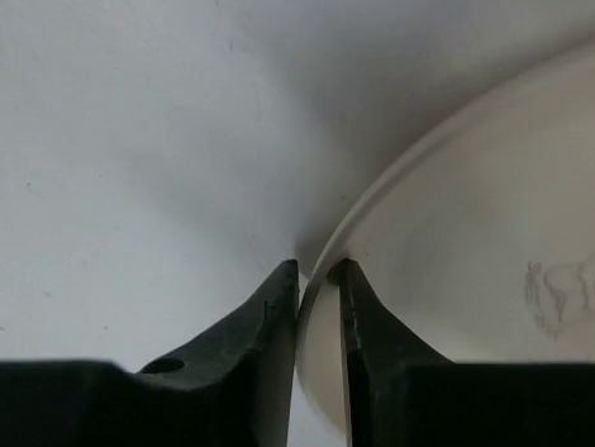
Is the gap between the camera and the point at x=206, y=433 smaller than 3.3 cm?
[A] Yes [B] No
[B]

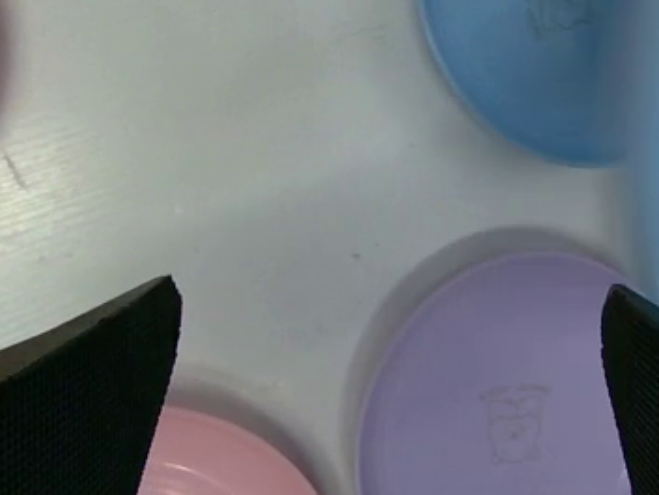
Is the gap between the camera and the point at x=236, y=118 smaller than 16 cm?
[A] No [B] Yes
[A]

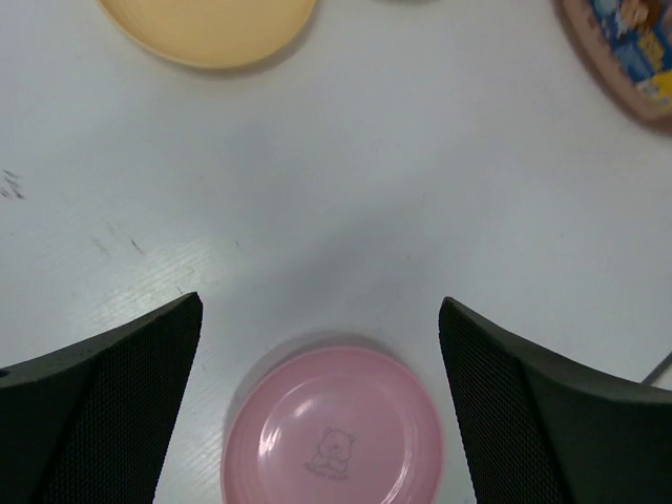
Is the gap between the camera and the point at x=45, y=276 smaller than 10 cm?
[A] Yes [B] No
[B]

